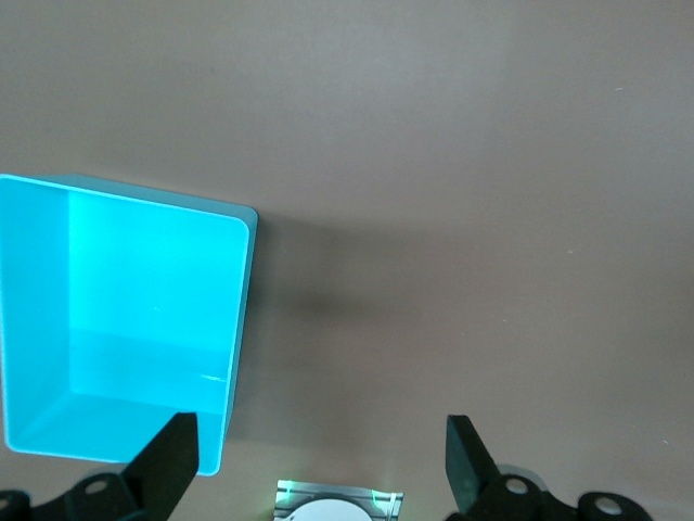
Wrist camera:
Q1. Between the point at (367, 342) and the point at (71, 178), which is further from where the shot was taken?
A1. point at (367, 342)

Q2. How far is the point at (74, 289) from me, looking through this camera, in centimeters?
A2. 52.1

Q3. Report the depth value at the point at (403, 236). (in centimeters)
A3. 51.8

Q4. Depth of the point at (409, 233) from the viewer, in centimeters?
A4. 51.8

